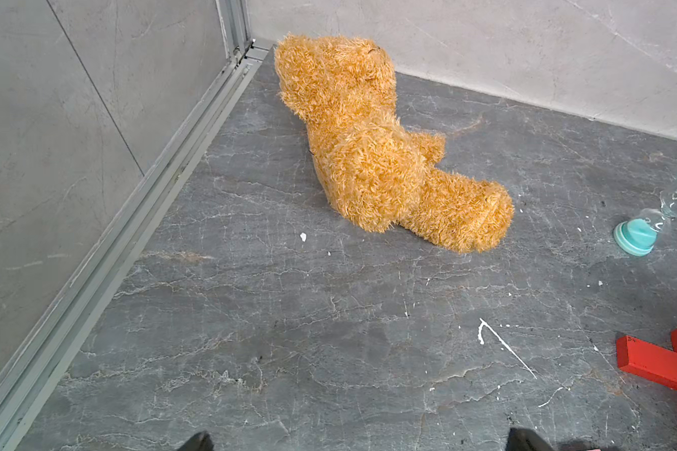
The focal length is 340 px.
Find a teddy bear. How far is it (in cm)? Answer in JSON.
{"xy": [383, 181], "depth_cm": 21.9}
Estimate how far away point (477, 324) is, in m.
0.330
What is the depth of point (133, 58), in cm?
37.5
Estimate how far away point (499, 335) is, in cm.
32.7
